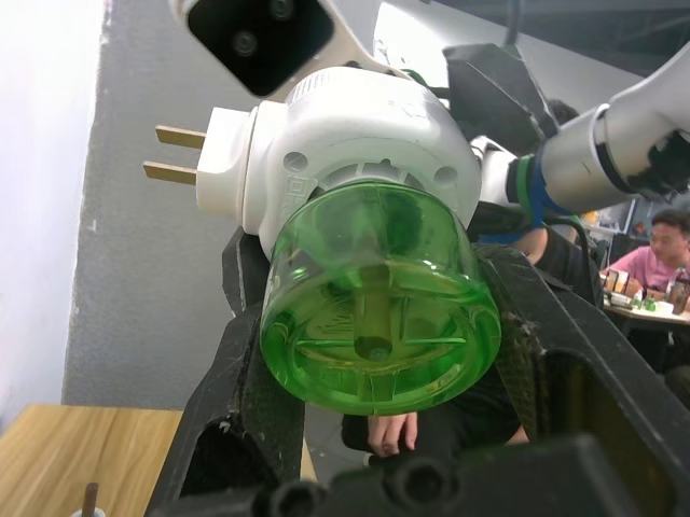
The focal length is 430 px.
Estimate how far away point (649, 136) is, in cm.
23.3
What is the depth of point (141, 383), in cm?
62.7
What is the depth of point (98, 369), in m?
0.602
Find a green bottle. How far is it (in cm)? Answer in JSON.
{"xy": [380, 322], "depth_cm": 7.4}
